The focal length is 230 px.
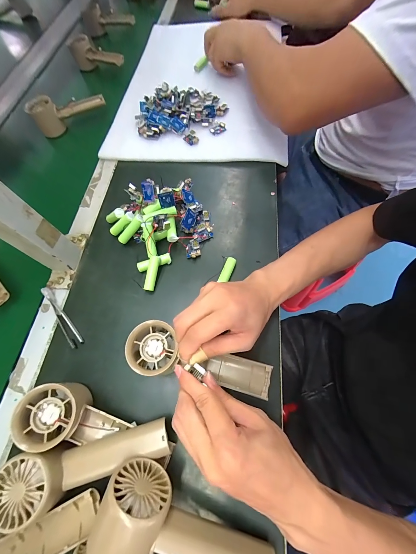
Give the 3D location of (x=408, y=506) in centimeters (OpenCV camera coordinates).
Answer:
(31.2, 35.8, 35.5)

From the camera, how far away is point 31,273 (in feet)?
1.25

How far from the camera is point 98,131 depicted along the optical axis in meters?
0.57

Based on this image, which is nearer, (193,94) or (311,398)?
(311,398)

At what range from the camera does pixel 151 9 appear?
0.84 metres

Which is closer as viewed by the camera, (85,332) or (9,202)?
(9,202)

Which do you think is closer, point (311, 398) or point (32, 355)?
point (32, 355)

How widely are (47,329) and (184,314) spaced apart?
0.23 meters

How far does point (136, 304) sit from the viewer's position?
0.32 metres

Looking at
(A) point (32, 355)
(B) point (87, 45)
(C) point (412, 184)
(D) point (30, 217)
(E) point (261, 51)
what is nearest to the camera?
(D) point (30, 217)

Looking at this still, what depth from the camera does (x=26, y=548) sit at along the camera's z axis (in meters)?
0.21

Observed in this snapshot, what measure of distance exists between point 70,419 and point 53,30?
1303 mm

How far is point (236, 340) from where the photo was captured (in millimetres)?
224

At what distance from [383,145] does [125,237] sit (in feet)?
1.61

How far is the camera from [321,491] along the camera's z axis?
0.18 meters

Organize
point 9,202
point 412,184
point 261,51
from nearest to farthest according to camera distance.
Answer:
1. point 9,202
2. point 261,51
3. point 412,184

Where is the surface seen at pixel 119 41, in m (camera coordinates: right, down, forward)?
(-0.279, -0.744, 0.720)

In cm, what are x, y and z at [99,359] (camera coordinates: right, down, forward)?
(-14.0, 10.6, 29.5)

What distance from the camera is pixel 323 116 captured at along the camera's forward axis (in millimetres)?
323

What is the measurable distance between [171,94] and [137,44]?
1.527 ft

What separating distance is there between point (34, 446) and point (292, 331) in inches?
17.05

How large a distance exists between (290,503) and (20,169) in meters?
2.04

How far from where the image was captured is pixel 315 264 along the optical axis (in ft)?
0.98
